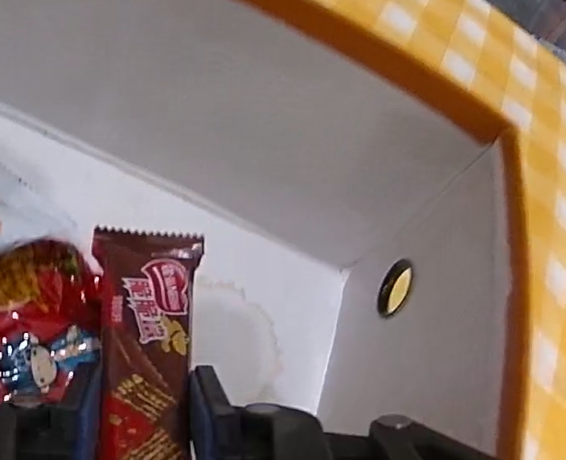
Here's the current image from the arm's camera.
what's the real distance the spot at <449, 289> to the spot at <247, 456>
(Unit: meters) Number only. 0.11
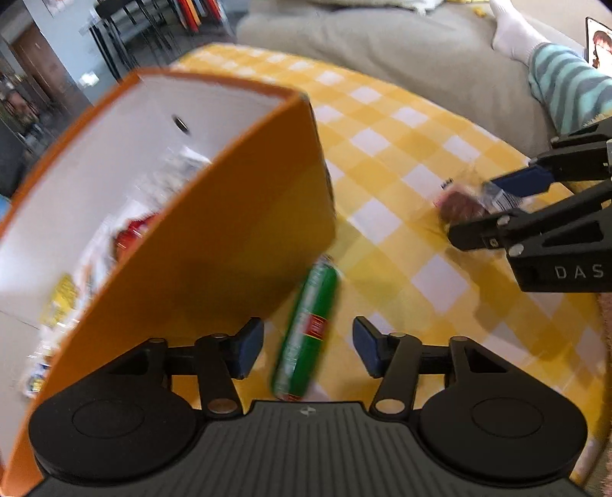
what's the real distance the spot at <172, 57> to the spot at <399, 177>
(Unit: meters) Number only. 2.45
